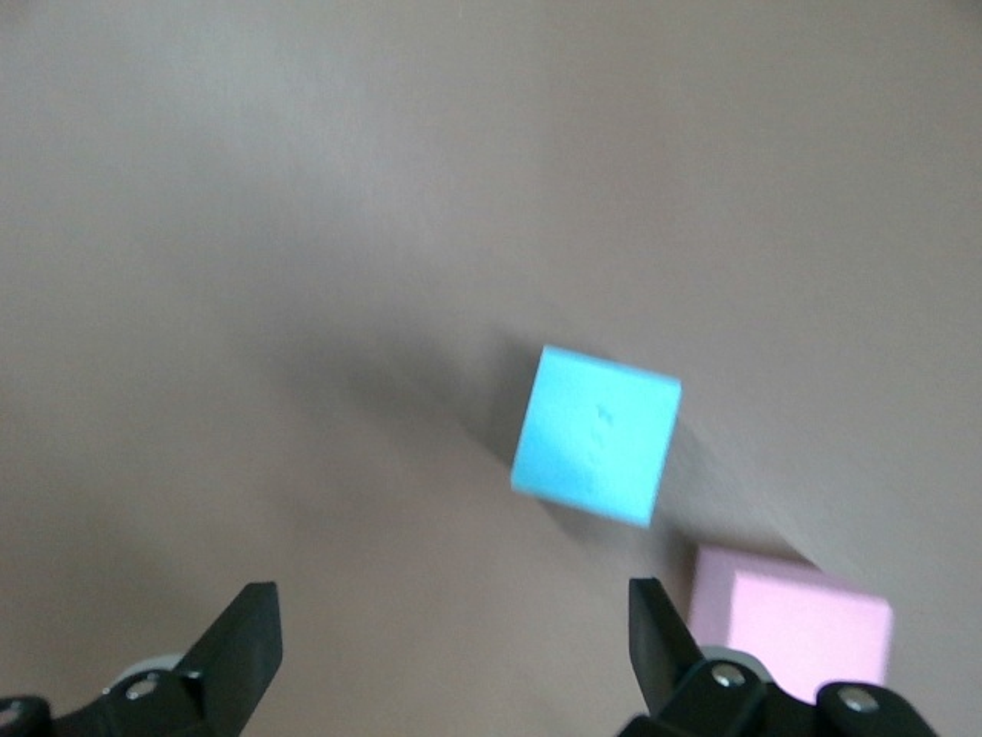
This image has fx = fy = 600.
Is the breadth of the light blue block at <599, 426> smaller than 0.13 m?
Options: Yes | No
Yes
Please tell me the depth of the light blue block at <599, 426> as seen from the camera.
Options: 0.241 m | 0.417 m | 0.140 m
0.241 m
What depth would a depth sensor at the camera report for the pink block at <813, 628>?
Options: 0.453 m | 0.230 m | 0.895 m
0.230 m
